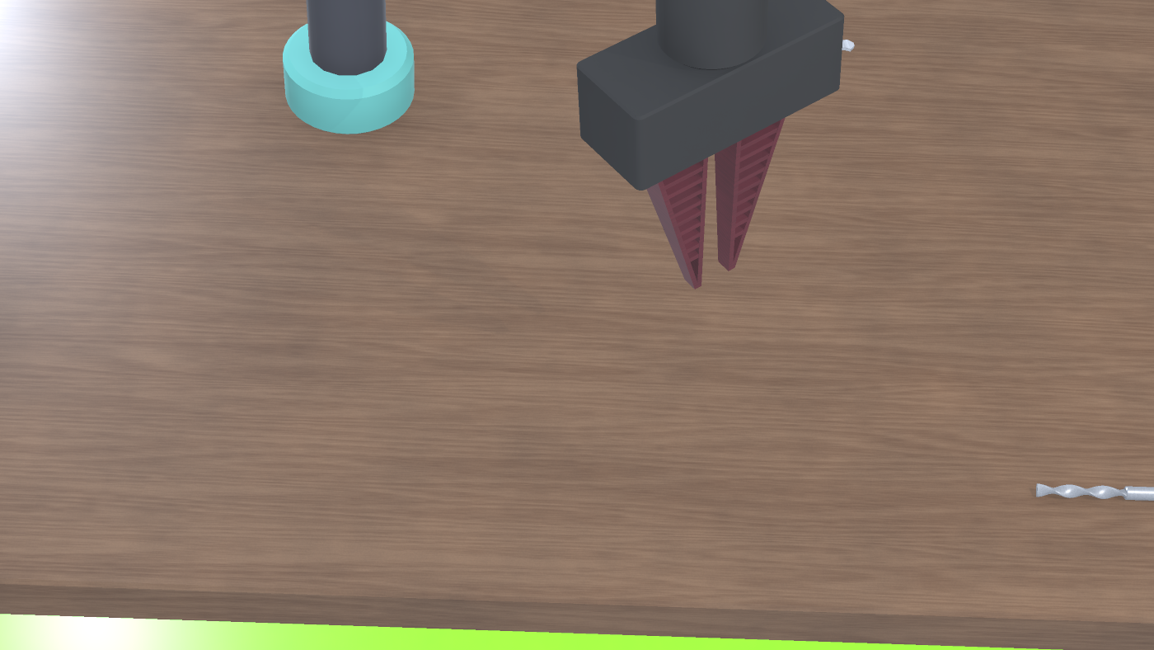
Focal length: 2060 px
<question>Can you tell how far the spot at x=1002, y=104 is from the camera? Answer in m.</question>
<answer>1.26 metres</answer>
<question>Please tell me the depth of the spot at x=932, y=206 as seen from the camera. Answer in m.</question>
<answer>1.20 metres</answer>
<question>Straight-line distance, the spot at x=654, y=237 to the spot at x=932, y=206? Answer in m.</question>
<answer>0.17 metres</answer>
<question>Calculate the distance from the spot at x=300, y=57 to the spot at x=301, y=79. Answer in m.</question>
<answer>0.02 metres</answer>
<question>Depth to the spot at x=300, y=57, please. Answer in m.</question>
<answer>1.21 metres</answer>
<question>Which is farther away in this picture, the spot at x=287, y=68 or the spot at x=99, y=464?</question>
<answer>the spot at x=287, y=68</answer>
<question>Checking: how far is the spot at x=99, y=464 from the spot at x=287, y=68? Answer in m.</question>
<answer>0.28 metres</answer>
